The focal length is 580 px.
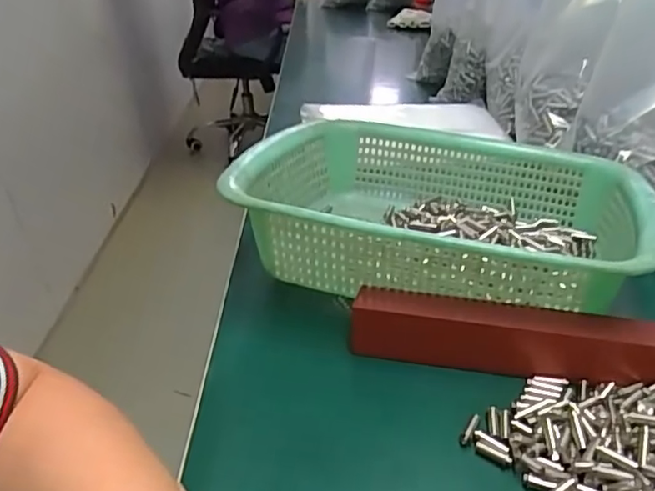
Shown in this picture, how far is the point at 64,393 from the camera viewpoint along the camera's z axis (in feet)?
1.051

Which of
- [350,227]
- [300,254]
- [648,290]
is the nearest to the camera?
[350,227]

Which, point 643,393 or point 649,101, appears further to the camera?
point 649,101

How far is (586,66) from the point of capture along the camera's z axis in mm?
617

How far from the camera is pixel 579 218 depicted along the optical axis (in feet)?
1.627

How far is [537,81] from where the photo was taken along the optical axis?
0.665 m

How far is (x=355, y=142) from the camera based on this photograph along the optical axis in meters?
0.555

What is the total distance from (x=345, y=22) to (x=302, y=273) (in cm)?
158.4

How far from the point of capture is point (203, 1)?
92.18 inches

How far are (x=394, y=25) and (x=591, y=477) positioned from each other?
1.344 m

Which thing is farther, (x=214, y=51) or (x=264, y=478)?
(x=214, y=51)

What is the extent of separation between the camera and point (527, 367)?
34.2cm

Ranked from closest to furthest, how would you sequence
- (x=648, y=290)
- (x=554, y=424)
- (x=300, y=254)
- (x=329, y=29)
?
(x=554, y=424)
(x=300, y=254)
(x=648, y=290)
(x=329, y=29)

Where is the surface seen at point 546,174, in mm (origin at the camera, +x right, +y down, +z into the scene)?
(196, -64, 500)

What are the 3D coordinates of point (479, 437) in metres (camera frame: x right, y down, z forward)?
(0.082, 0.104, 0.299)

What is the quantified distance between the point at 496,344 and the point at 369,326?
8.0 centimetres

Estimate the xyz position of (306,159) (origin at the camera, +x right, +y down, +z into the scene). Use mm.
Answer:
(-16, -76, 532)

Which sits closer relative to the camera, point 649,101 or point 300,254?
point 300,254

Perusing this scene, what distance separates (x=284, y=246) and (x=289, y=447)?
5.92 inches

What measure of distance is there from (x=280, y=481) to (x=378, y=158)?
301mm

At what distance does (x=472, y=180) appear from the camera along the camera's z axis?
528mm

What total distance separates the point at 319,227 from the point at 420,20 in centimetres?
115.9

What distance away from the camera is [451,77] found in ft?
2.862
